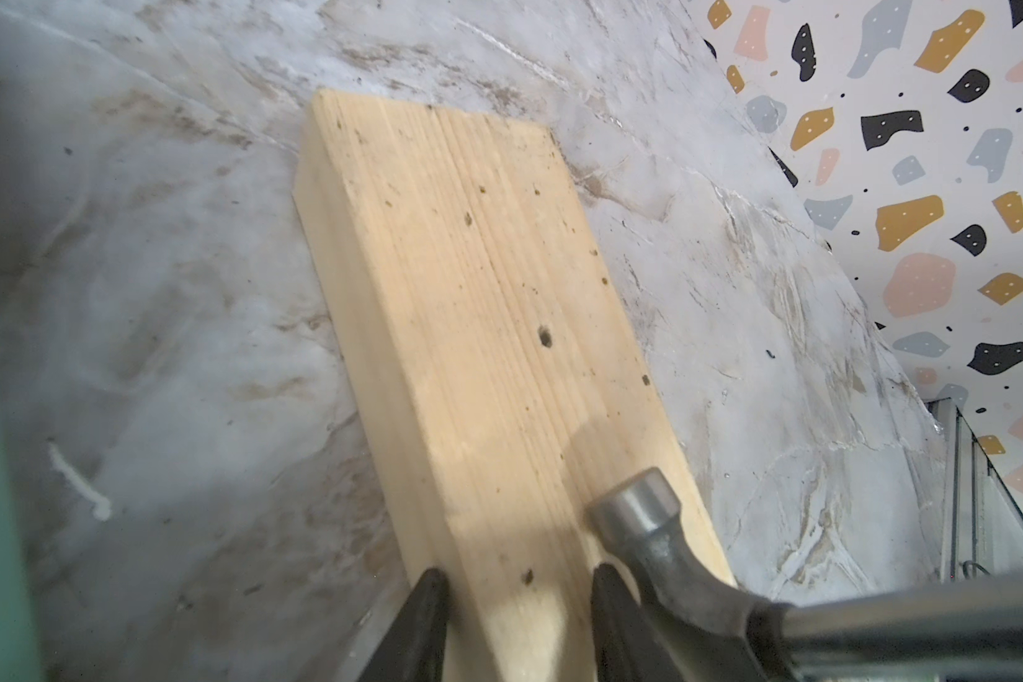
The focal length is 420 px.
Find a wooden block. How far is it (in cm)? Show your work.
Location: (507, 393)
Endpoints: (421, 105), (591, 645)
Size in pixels = sqrt((591 - 421)^2 + (645 - 105)^2) = 566 px
Real size ≈ 13.3 cm
Depth = focal length * real size / size in pixels = 420 * 13.3 / 566 = 9.9 cm
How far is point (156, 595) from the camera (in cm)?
8.7
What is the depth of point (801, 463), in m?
0.237
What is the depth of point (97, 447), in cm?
8.9
